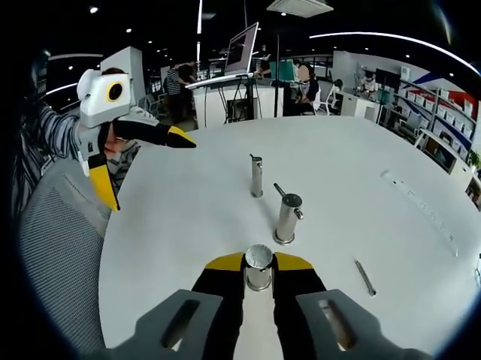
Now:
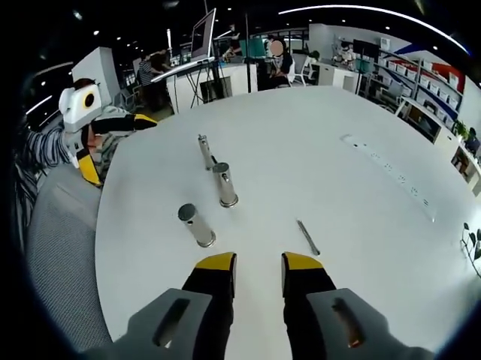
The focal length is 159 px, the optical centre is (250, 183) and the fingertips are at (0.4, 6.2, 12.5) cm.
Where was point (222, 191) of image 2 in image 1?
[282, 227]
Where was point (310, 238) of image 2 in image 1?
[366, 277]
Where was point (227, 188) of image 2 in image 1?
[290, 225]
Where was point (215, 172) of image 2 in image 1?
[285, 204]
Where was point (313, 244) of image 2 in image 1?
[368, 283]
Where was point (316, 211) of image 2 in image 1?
[369, 250]
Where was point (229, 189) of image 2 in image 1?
[292, 226]
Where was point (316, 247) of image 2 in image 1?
[372, 287]
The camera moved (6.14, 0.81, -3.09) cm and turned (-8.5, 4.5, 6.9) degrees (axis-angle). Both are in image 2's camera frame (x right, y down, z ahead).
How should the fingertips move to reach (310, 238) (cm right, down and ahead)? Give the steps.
Same point in image 1: (366, 277)
Lens distortion: too large to triangulate
Depth ≈ 17.8 cm
Right of the camera ≈ 7.4 cm
Down from the camera ≈ 6.7 cm
Offset = (right, down, depth) - fingertips = (7.4, 6.7, 17.8) - (0.4, 6.2, 12.5) = (7.0, 0.5, 5.3) cm
Between the fingers? no
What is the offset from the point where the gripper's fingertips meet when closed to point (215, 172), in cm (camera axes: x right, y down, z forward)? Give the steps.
Same point in image 1: (285, 204)
Lens distortion: small
Without the rotation = (285, 204) rotated by (8.5, -4.5, -6.9) degrees = (273, 177)
Disparity in x = 273 - 215 = 58 px
Pixels from centre = 273 - 250 = 23 px
Depth = (focal length * move right - pixels from centre * move ahead) / disparity = (159 * 6.14 - 23 * (-3.09)) / 58 = (976.26 - (-71.07)) / 58 = 1047.33 / 58 = 18.1 cm
Right of the camera = (x - centre x) * depth / focal length = (215 - 250) * 18.1 / 159 = -4.0 cm
Down from the camera = (y - centre y) * depth / focal length = (172 - 183) * 18.1 / 159 = -1.3 cm
Offset = (right, down, depth) - fingertips = (-4.0, -1.3, 18.1) - (0.4, 6.2, 12.5) = (-4.4, -7.5, 5.6) cm
Between the fingers? no
